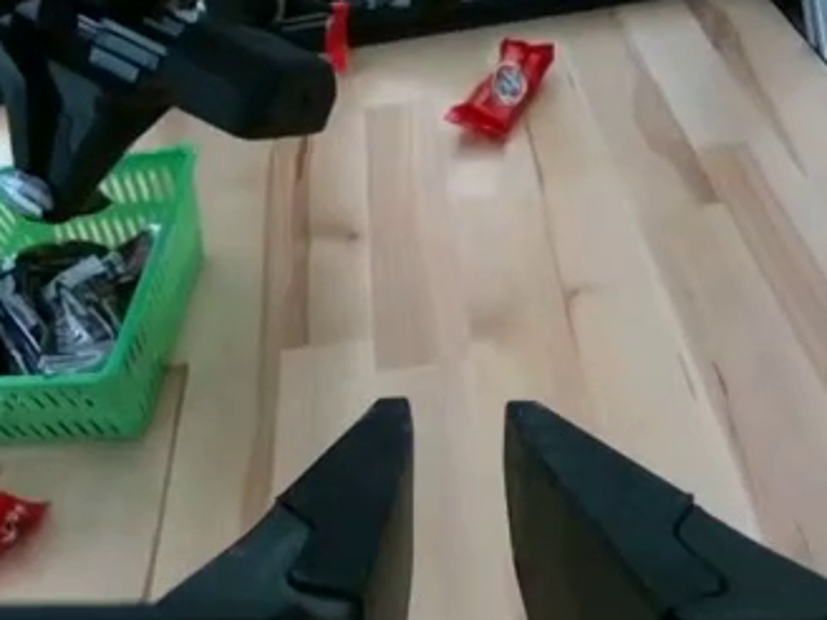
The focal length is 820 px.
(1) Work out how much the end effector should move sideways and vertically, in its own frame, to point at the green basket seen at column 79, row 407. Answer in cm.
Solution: Left: 13.4 cm, then down: 10.0 cm
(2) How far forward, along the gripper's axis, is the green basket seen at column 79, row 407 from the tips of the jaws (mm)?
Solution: 195 mm
